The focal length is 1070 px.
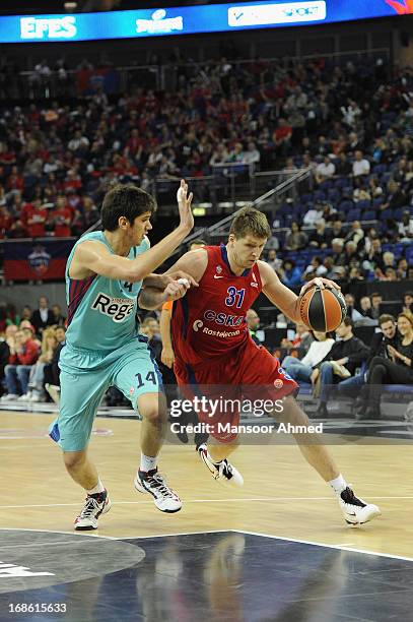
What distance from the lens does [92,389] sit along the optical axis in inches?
227

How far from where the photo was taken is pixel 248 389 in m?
6.50

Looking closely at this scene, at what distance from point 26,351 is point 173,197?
723 centimetres

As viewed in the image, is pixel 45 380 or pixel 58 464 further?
pixel 45 380

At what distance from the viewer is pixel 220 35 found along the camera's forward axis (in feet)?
91.6

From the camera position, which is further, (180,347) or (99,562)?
(180,347)

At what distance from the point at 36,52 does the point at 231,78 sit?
762 centimetres

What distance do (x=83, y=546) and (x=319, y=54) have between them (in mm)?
25477

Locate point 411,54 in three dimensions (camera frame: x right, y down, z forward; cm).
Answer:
(530, -662, 2767)

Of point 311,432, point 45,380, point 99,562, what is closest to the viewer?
point 99,562

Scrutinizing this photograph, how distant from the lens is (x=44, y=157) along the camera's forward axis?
2722cm

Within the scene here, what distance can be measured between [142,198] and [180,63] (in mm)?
24595

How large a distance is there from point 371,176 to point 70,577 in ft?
53.2

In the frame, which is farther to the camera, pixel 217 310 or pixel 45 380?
pixel 45 380

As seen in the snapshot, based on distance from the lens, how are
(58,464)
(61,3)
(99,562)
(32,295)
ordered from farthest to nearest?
(61,3) → (32,295) → (58,464) → (99,562)

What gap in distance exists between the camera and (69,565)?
16.1 feet

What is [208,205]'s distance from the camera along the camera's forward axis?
73.7 feet

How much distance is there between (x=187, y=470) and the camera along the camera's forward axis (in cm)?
894

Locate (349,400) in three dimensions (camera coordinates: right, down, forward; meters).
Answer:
(1.74, 1.09, 12.99)

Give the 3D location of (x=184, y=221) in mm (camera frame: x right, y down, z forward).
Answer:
(-111, -448, 5344)

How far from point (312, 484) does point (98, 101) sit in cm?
2227

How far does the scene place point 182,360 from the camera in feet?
22.0

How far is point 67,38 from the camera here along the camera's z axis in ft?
91.4
